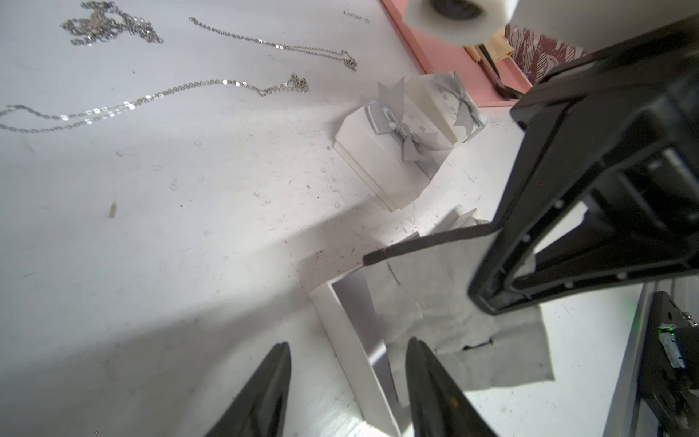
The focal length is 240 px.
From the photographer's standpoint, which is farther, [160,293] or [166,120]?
[166,120]

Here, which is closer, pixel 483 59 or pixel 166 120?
pixel 166 120

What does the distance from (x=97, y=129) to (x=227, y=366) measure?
139mm

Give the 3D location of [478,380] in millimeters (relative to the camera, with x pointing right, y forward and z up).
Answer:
(58, 110, -70)

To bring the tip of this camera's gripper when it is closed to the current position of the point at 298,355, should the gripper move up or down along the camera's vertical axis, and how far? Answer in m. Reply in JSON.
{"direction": "down", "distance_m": 0.021}

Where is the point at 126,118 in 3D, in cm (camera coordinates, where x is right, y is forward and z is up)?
(-13.0, 14.4, 5.2)

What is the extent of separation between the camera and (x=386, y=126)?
0.181 metres

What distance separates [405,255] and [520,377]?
2.86 inches

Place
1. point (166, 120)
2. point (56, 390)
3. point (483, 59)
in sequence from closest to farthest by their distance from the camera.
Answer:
point (56, 390) → point (166, 120) → point (483, 59)

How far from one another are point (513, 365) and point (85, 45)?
11.28 inches

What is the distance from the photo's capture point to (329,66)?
0.805 feet

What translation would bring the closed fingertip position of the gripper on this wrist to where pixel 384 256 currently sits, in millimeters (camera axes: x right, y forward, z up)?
(15, 6, 34)

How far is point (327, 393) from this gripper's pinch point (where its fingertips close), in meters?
0.055

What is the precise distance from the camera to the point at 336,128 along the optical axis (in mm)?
215

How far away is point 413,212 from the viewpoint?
0.213 metres

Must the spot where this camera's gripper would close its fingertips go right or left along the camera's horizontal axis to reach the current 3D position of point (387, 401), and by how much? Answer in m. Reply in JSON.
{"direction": "right", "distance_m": 0.018}

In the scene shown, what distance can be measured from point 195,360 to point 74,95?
0.501 feet

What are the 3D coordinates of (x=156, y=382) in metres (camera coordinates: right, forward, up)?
(-0.083, 0.106, -0.068)

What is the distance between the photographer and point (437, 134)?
20.9 centimetres

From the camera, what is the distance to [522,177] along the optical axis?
9.8 cm

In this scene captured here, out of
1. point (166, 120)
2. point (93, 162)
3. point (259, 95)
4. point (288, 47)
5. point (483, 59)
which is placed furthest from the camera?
point (483, 59)

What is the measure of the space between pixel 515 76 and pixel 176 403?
0.611 metres

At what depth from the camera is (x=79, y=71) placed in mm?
144

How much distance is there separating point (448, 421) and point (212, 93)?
0.212 meters

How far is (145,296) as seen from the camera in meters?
0.116

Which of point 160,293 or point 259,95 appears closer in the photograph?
point 160,293

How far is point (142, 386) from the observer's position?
0.340ft
